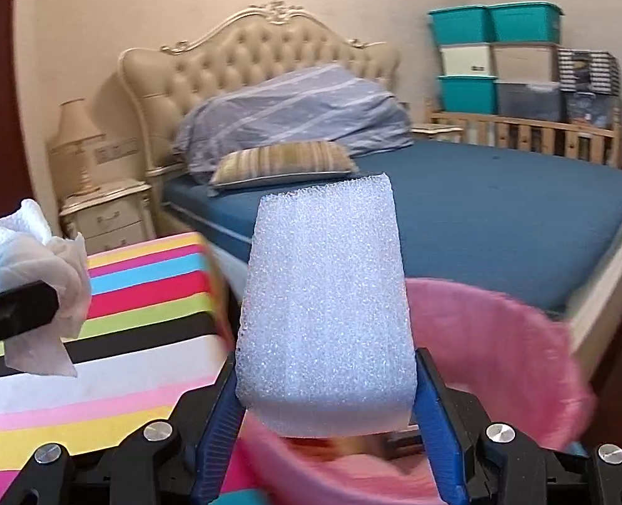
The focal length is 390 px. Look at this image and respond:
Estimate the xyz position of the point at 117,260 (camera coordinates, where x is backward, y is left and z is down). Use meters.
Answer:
(-0.546, 0.301, 0.010)

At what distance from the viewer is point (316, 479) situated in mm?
163

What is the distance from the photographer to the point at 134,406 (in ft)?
0.811

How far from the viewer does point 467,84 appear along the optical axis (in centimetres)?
289.7

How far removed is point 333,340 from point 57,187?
7.000ft

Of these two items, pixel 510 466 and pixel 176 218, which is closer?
pixel 510 466

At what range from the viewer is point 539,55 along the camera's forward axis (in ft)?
7.445

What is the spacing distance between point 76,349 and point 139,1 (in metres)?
2.233

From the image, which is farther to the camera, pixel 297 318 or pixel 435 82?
pixel 435 82

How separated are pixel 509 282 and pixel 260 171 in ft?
3.307

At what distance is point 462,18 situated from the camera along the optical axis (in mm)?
2662

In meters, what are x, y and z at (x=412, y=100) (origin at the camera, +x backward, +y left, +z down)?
(-3.078, -0.859, -1.319)

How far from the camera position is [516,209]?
3.111 feet

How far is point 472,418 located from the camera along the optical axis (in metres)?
0.078

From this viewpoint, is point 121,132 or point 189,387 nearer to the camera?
point 189,387

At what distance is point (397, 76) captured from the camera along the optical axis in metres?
2.931

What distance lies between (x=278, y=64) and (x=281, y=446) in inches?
94.99

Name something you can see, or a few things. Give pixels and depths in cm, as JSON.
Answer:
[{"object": "white foam block", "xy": [325, 307], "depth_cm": 10.6}, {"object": "pink-lined trash bin", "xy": [514, 350], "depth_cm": 26.5}]
